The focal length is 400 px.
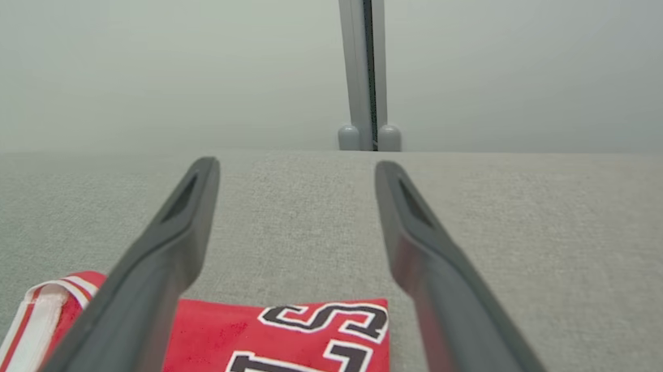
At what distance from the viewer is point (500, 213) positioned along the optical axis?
0.314m

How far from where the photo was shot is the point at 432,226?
8.7 centimetres

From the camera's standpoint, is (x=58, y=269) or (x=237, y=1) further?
(x=237, y=1)

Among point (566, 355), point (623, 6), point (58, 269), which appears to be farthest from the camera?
point (623, 6)

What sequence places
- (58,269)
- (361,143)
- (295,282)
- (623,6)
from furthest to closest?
(361,143) > (623,6) > (58,269) > (295,282)

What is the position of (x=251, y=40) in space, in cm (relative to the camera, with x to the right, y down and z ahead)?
(-13.4, -24.4, 63.4)

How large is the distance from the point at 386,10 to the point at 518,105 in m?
0.251

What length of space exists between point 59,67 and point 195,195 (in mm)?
876

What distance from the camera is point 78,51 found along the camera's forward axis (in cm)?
71.3

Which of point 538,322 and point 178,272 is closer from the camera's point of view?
point 178,272

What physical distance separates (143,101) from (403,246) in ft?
2.620

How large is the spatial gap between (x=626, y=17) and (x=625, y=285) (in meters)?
0.437

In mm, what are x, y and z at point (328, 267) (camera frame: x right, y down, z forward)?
(-3, 56, 280)

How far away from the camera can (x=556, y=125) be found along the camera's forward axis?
627 millimetres

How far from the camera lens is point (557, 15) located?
0.530 metres

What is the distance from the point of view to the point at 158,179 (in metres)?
0.407

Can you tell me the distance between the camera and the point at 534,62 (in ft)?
1.887

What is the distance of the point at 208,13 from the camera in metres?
0.619

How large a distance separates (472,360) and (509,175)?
321 mm

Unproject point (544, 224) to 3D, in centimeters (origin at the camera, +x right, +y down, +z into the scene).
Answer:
(15.4, 2.7, 30.0)

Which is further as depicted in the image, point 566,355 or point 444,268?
point 566,355

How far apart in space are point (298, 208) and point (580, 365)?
0.210 metres

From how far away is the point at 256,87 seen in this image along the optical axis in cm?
68.8
